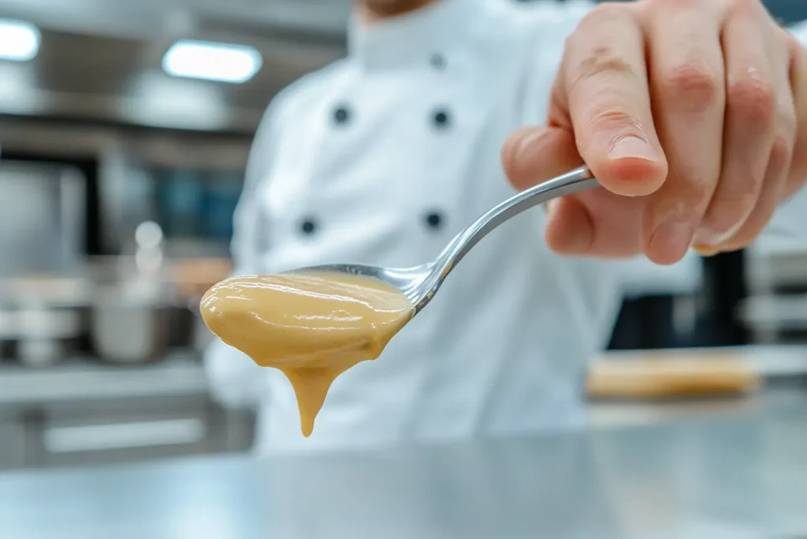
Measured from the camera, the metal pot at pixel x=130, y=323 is 8ft away.
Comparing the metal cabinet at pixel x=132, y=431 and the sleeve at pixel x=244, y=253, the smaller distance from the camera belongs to the sleeve.
